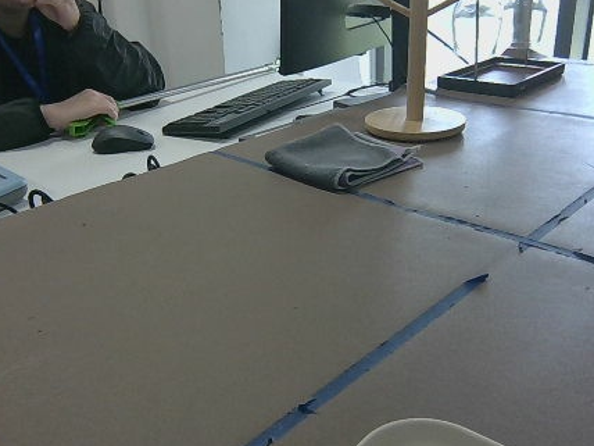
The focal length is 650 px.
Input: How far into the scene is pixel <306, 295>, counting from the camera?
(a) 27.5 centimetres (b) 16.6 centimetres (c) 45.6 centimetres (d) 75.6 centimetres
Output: (c) 45.6 centimetres
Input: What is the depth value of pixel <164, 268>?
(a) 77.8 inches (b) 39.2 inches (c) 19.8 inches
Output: (c) 19.8 inches
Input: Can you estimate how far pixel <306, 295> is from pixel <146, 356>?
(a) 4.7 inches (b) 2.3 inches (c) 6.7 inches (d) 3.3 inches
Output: (a) 4.7 inches
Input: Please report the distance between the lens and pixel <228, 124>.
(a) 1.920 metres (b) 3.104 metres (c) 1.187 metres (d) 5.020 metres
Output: (c) 1.187 metres
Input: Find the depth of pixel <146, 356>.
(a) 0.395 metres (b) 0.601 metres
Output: (a) 0.395 metres
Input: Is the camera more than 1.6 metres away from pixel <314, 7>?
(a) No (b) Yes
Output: (a) No
